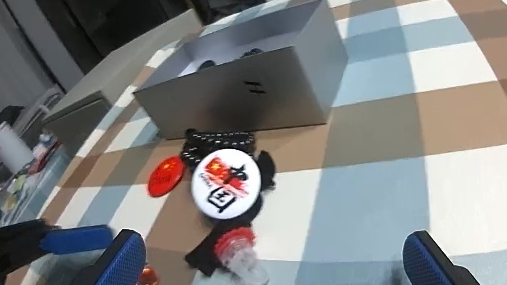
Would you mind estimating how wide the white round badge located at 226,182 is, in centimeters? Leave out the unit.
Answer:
4.4
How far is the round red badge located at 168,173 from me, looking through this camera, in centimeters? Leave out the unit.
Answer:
25.2
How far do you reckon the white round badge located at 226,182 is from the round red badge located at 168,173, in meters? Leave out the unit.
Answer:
0.097
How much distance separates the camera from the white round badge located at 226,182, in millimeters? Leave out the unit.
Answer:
179
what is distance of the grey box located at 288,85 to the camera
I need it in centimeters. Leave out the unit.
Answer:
20.8
